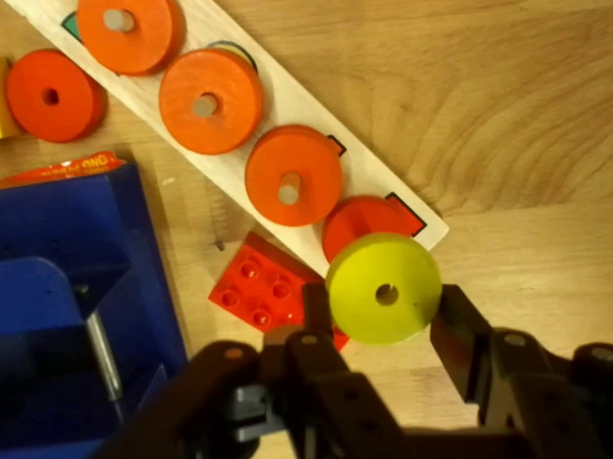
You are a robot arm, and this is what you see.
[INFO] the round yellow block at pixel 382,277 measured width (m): 0.035
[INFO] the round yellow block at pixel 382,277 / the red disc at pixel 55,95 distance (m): 0.157
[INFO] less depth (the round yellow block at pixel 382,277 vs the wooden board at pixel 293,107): round yellow block
